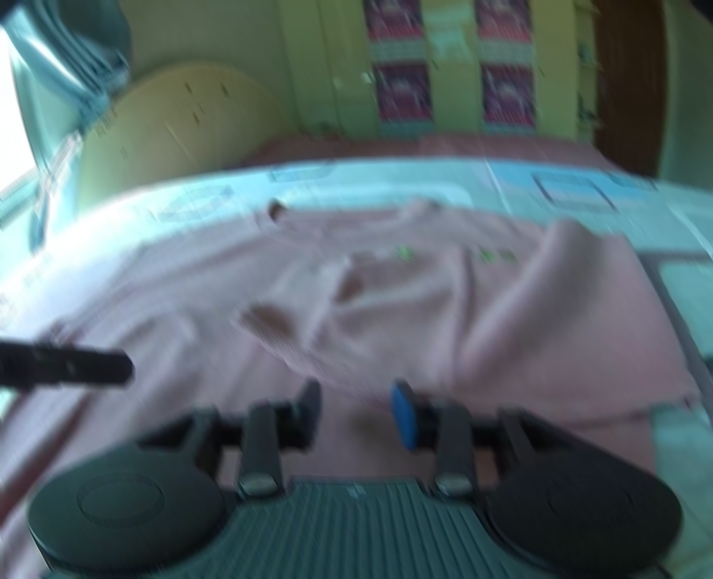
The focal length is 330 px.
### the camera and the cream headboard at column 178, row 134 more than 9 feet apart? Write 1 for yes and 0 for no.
0

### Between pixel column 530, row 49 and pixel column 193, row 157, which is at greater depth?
pixel column 530, row 49

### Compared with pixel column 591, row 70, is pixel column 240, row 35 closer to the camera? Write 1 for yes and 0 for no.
1

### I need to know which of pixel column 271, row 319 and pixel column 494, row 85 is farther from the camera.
pixel column 494, row 85

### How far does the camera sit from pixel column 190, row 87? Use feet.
3.7 feet

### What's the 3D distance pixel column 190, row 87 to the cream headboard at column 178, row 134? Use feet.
0.8 feet

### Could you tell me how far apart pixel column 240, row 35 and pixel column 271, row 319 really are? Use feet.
7.0 feet

